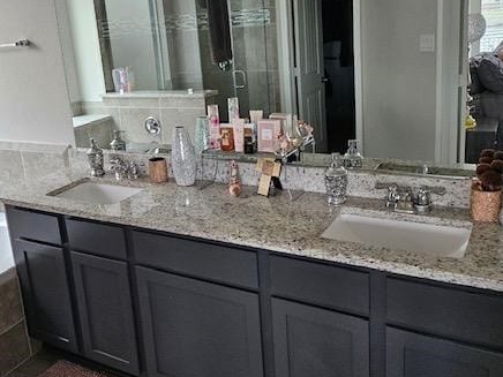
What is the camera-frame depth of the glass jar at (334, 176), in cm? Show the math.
Opposite edges: (334, 153), (337, 205)
Actual size parallel to the image plane: about 20.1 cm
Size in pixels = sqrt((337 - 334)^2 + (205 - 153)^2) = 52 px
Focal length: about 540 px
Depth = focal length * actual size / size in pixels = 540 * 20.1 / 52 = 208.7 cm
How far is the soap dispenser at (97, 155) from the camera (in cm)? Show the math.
Opposite edges: (93, 138), (96, 176)
Actual size parallel to the image plane: about 19.9 cm
Size in pixels = sqrt((96 - 93)^2 + (176 - 138)^2) = 38 px
Depth = focal length * actual size / size in pixels = 540 * 19.9 / 38 = 282.8 cm
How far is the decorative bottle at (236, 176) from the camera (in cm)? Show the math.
Opposite edges: (235, 160), (235, 196)
Actual size parallel to the image plane: about 15.4 cm
Size in pixels = 196 - 160 = 36 px
Depth = focal length * actual size / size in pixels = 540 * 15.4 / 36 = 231.0 cm
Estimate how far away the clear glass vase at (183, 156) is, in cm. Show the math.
Opposite edges: (183, 126), (183, 186)
Actual size parallel to the image plane: about 26.9 cm
Size in pixels = 186 - 126 = 60 px
Depth = focal length * actual size / size in pixels = 540 * 26.9 / 60 = 242.1 cm
